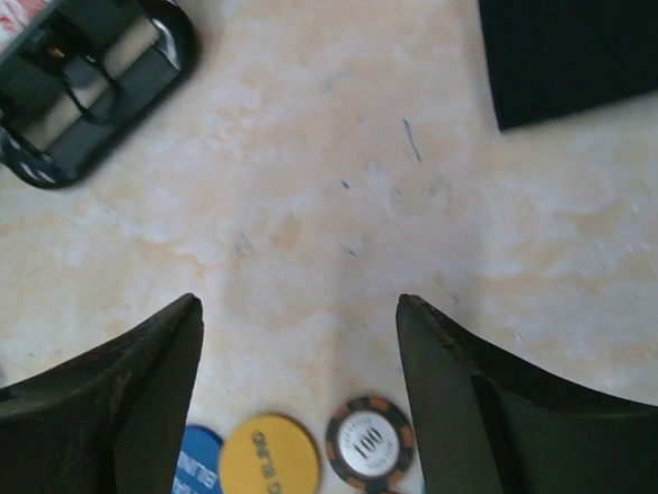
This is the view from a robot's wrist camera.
Query: Relative distance to fingertips: is the blue disc seen at (196,482) or the yellow disc seen at (269,464) closer?
Result: Closest is the yellow disc.
